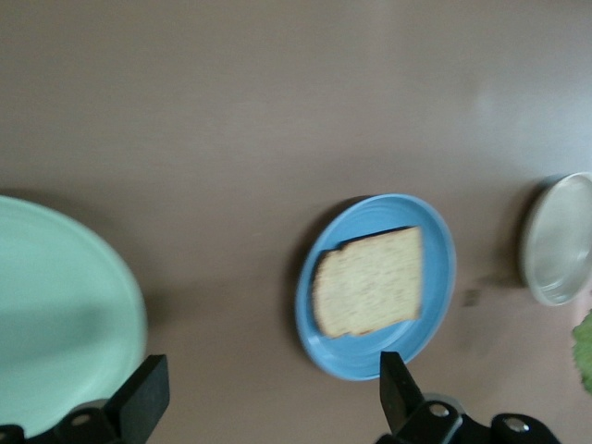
The axial distance from the jaws to the mint-green plate at (72, 314) is 9.7 centimetres.
Relative to my fingers, the mint-green plate at (72, 314) is on my left.
The forward distance from the fingertips along the approach axis to the blue plate at (348, 356) is 21.0 centimetres.
Only counting the approach direction, the light brown bread slice at (366, 284) is forward of the fingertip plane by 20.5 centimetres.
Aligning the TCP with the blue plate at (348, 356) requires a shift to the right.
